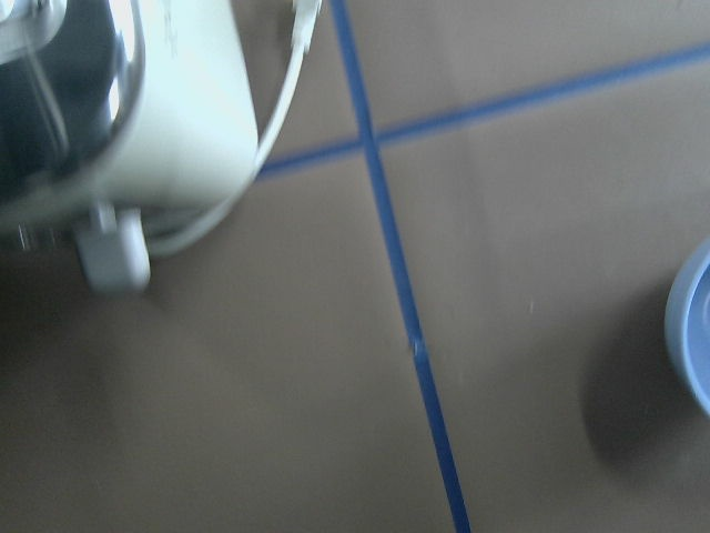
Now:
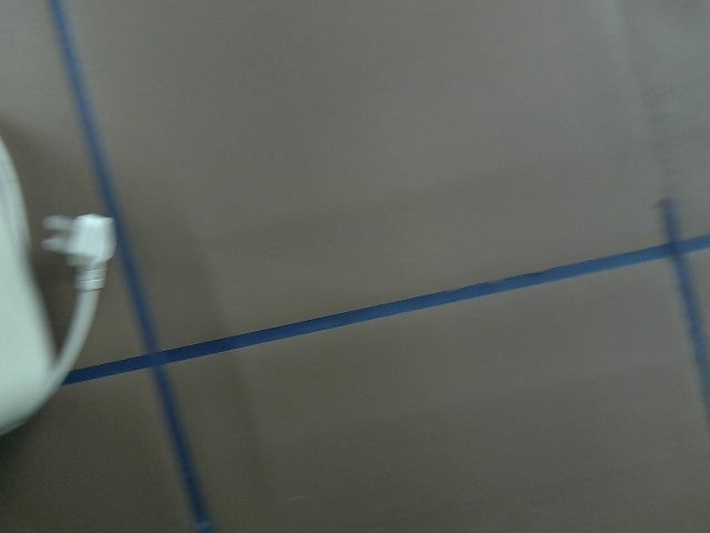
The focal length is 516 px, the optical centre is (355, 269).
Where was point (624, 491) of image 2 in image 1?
out of view
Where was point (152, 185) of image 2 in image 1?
out of view
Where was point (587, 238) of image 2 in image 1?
out of view
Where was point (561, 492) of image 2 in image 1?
out of view
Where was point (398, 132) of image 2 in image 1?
out of view
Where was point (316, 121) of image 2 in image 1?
out of view
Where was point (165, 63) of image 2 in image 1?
out of view
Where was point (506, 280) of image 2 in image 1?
out of view
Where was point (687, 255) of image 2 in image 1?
out of view
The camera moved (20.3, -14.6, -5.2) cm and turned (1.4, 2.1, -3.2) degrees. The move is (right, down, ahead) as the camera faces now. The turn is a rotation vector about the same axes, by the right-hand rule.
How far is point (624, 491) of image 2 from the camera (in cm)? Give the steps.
Match in image 1: out of view, so can't triangulate
Estimated depth ≈ 38.3 cm
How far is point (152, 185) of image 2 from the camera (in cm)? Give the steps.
Match in image 1: out of view, so can't triangulate
Estimated depth ≈ 37.9 cm
